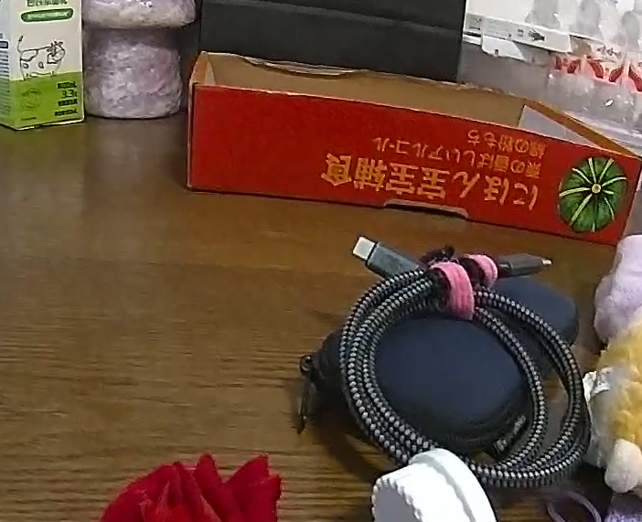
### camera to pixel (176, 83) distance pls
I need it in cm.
65.1

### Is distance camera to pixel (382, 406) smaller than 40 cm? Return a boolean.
true

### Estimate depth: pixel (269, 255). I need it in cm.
35.3

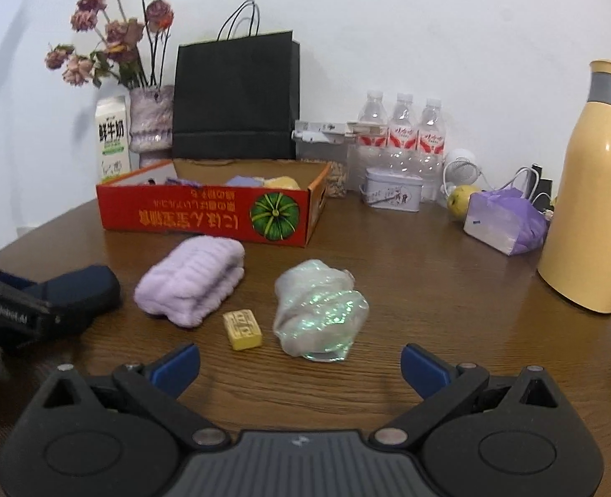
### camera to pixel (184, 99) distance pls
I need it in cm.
53.9

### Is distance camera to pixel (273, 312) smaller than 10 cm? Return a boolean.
false

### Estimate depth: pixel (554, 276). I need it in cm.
29.1

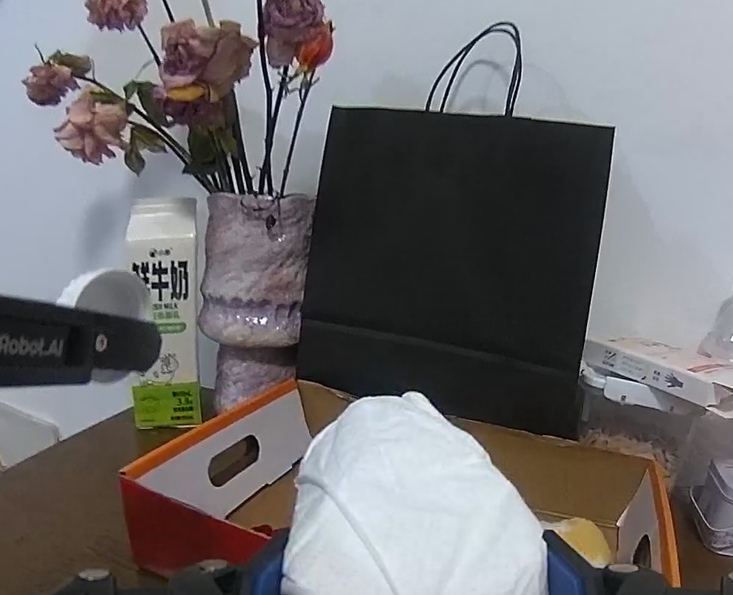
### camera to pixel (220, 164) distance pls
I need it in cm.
51.4

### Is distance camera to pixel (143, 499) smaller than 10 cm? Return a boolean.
false

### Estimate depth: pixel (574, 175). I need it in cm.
39.2

